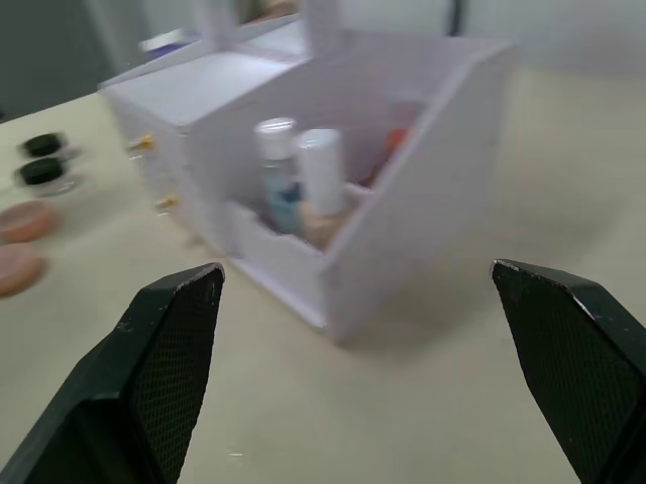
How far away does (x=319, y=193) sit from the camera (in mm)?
219

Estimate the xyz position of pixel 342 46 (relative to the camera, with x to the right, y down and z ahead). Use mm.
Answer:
(13, -144, 300)

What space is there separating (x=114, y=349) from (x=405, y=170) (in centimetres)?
18.5

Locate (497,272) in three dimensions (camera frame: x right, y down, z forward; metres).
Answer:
(0.044, 0.009, 0.101)

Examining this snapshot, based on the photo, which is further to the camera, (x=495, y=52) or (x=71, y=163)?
(x=71, y=163)

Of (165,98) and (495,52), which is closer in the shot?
(495,52)

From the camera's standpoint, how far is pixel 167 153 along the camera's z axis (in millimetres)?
292

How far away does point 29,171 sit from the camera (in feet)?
1.49

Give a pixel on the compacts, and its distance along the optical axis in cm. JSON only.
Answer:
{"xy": [42, 159], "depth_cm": 47.4}

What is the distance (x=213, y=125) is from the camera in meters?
0.25

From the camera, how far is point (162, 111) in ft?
0.88

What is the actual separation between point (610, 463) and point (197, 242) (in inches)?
13.14

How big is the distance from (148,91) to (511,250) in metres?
0.30

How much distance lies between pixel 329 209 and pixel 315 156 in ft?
0.10

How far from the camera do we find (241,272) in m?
0.32

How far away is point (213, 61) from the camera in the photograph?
0.35 metres

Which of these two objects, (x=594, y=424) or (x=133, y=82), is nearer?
(x=594, y=424)

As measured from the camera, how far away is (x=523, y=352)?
0.09 meters
